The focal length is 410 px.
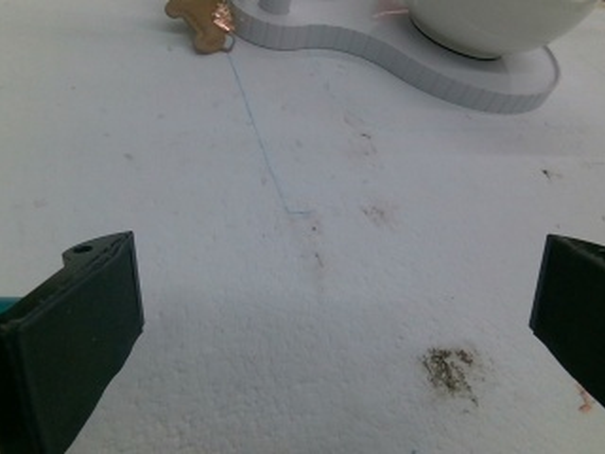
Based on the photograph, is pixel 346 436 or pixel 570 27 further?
pixel 570 27

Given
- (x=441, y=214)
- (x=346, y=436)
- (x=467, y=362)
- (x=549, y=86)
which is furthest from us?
(x=549, y=86)

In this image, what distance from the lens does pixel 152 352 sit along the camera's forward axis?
0.132 meters

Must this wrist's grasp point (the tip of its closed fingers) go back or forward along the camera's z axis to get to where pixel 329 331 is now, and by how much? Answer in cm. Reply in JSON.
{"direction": "forward", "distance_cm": 3.8}

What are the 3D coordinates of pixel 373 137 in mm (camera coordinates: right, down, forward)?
(39, -50, 229)

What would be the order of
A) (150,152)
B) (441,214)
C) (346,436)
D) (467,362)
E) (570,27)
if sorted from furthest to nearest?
(570,27) → (441,214) → (150,152) → (467,362) → (346,436)

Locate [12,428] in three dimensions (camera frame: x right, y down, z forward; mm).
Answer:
(-40, 28, 56)

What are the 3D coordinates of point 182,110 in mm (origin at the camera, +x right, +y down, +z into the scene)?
(-60, -58, 204)

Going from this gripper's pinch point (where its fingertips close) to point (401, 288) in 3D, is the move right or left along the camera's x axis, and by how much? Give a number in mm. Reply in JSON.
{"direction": "right", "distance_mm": 34}

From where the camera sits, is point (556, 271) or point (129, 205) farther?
point (129, 205)

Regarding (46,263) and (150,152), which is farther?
(150,152)

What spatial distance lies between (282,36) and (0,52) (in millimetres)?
151

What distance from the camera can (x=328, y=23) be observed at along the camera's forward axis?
0.264m

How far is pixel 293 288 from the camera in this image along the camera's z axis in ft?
0.522

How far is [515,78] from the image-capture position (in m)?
0.288

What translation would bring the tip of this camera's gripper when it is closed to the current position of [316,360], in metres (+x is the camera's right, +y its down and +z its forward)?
(-0.003, 0.039, 0.030)

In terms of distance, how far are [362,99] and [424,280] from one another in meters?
0.124

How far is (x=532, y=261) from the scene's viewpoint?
0.200 metres

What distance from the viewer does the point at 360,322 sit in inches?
6.19

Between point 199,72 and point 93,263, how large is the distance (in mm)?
177

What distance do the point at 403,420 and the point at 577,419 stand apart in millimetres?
72

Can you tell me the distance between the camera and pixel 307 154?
0.678 feet

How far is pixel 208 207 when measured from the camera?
17.2 centimetres

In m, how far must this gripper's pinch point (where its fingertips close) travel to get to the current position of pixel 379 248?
0.073

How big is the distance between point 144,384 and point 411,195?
0.146 metres

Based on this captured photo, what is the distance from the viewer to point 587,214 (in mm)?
233

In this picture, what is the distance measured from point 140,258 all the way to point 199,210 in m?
0.031
